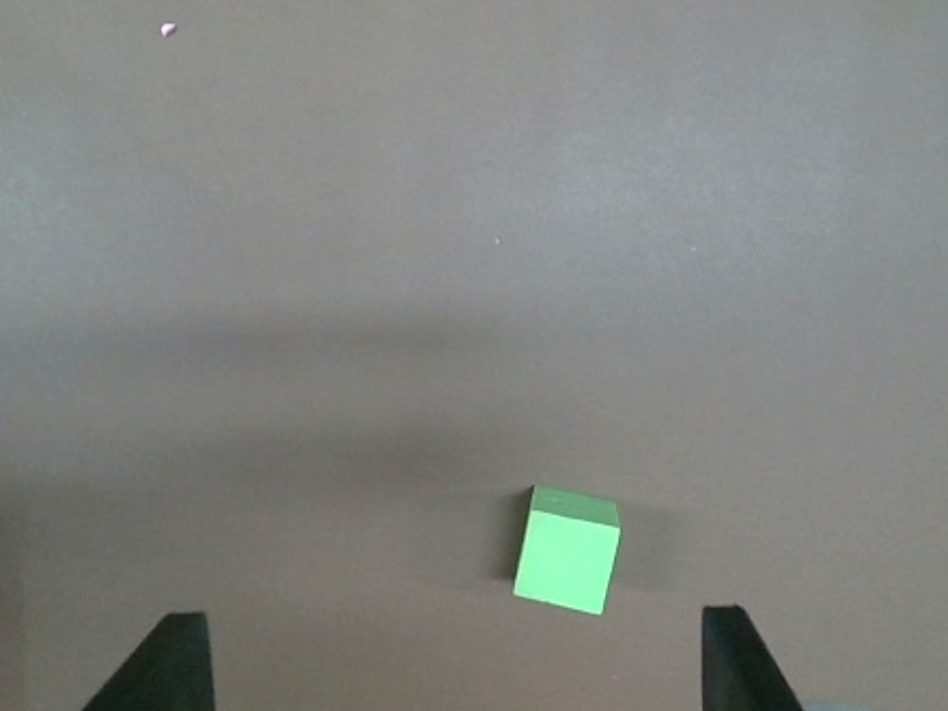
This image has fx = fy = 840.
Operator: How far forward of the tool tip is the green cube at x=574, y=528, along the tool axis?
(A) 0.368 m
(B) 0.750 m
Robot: A
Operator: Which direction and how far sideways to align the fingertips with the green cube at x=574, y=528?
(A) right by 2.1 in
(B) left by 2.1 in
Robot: A
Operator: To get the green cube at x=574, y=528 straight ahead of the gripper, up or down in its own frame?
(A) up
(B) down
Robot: B
